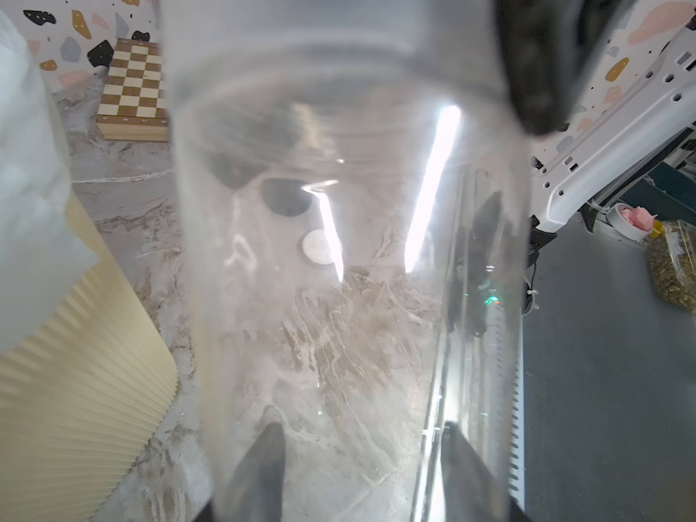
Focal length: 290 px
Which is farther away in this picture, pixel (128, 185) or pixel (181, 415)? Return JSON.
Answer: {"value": "pixel (128, 185)"}
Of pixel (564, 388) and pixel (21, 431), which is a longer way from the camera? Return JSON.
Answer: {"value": "pixel (564, 388)"}
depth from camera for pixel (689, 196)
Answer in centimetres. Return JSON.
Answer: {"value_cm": 62.5}
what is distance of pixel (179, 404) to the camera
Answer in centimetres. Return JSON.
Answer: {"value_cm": 32.1}
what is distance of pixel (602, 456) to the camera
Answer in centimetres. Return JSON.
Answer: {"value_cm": 36.7}
